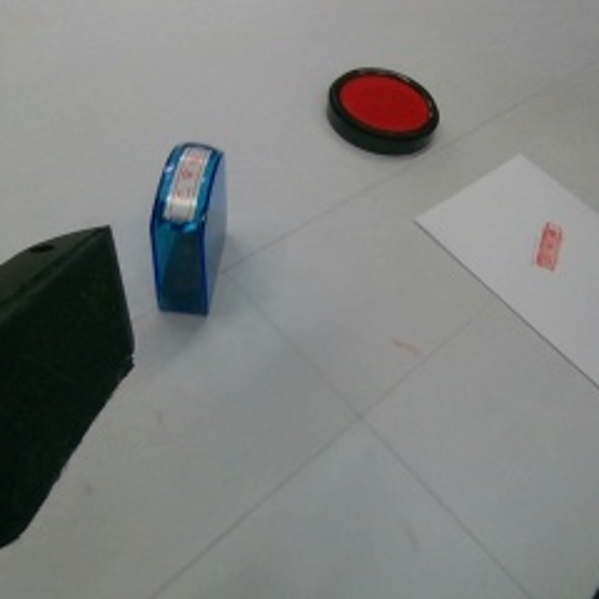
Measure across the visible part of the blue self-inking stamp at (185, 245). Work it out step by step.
Physical size ≈ 6.9 cm
Edges: (177, 311), (198, 145)
Size in pixels = √((198 − 177)² + (311 − 145)²) = 167 px
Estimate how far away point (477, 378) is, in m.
0.243
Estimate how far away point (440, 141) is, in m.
0.337
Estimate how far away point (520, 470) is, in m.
0.222
